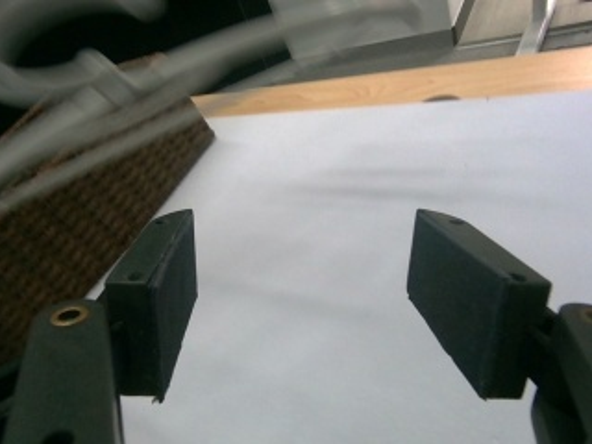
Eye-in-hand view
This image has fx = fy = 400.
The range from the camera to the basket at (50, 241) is 36.3 cm.
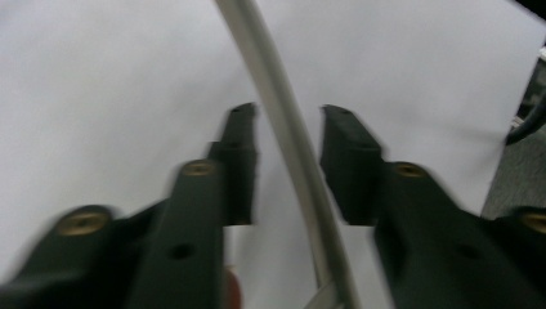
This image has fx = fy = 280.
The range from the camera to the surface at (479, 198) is 22.6 cm.
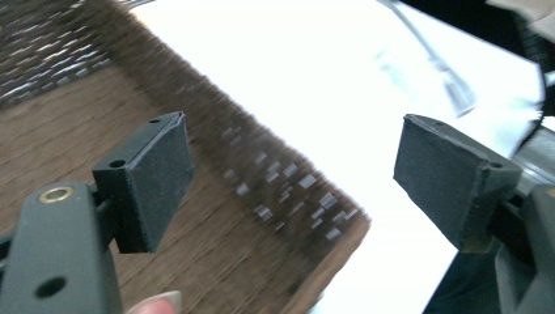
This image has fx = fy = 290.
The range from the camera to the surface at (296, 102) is 37.6 cm.
